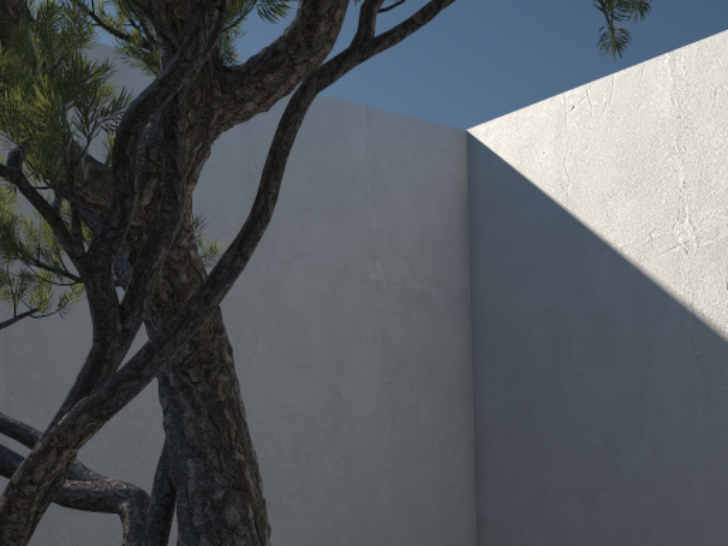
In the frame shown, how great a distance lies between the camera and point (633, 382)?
17.1 ft

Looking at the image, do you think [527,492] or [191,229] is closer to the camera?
[191,229]

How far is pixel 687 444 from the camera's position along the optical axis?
195 inches

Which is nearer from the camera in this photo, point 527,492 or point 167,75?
point 167,75

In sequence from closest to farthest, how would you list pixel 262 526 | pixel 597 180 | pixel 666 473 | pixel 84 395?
pixel 84 395, pixel 262 526, pixel 666 473, pixel 597 180

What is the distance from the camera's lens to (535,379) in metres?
5.68

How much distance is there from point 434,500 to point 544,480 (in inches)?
21.3

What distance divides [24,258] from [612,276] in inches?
145

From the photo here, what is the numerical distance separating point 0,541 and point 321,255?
14.1ft

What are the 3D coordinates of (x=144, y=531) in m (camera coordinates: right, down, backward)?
(-0.32, 0.38, -1.81)

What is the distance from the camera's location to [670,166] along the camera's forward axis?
17.1 ft

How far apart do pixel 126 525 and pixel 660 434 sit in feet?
11.9

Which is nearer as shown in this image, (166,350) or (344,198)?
(166,350)

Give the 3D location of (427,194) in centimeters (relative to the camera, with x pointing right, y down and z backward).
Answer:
(30, -36, -604)

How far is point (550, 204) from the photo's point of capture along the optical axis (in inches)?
226

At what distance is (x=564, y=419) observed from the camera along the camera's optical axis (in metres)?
5.51

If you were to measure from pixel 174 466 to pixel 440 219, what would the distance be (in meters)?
4.34

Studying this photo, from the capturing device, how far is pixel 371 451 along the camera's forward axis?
5.58m

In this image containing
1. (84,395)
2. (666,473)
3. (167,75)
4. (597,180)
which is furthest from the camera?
(597,180)

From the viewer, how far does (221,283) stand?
1225 millimetres

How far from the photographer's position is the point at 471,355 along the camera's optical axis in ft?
19.8

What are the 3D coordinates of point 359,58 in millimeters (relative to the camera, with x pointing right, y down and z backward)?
(-3, -198, -1219)

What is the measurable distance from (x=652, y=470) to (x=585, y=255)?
1.01 meters
